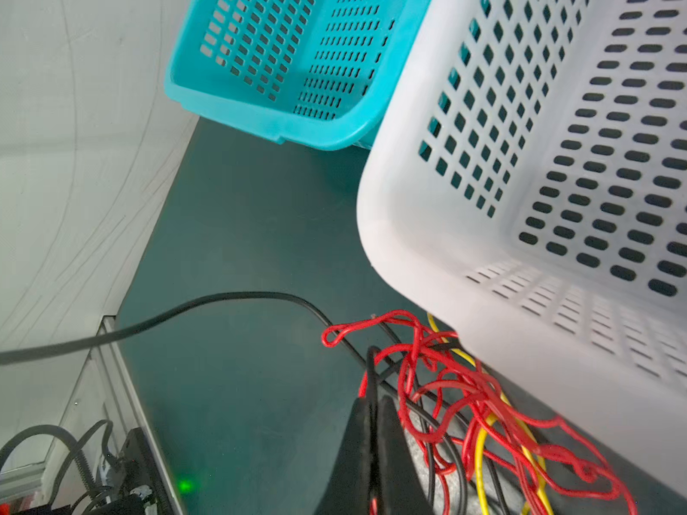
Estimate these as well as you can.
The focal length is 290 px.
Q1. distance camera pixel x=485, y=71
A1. About 124 mm

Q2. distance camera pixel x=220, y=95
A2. About 298 mm

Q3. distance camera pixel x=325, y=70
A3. About 306 mm

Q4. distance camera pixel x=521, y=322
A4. About 79 mm

